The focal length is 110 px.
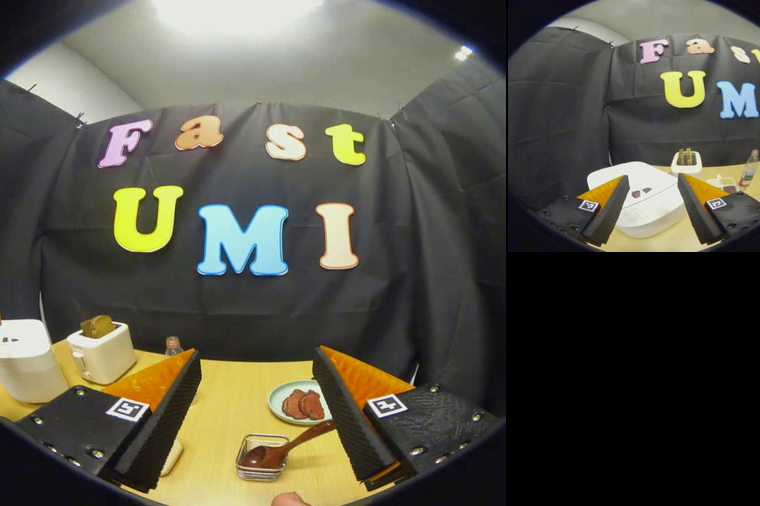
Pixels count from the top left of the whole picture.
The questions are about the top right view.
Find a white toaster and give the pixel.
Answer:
(686, 162)

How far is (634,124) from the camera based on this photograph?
929 mm

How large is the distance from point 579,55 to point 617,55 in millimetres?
467

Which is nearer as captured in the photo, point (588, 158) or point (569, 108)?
point (569, 108)

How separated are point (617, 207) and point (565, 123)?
2.797 feet

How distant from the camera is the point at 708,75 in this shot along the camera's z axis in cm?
61.0

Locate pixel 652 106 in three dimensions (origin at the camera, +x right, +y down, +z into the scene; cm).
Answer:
(13.7, -17.5, 84.6)

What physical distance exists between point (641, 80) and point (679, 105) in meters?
0.421

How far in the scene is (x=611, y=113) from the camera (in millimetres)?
1054

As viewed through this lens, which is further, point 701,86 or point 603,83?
point 603,83

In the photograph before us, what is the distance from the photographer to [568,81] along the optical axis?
29.09 inches

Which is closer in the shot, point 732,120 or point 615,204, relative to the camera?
point 615,204

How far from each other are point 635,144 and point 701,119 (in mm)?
574

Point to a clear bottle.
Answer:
(749,168)

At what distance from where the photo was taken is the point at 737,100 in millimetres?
518

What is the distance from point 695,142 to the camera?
27.64 inches

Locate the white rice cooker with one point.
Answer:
[639, 199]

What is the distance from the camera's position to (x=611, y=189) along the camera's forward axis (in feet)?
0.350

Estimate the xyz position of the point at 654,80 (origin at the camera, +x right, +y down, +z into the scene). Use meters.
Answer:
(0.158, -0.424, 0.827)

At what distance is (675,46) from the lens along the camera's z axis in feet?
2.345
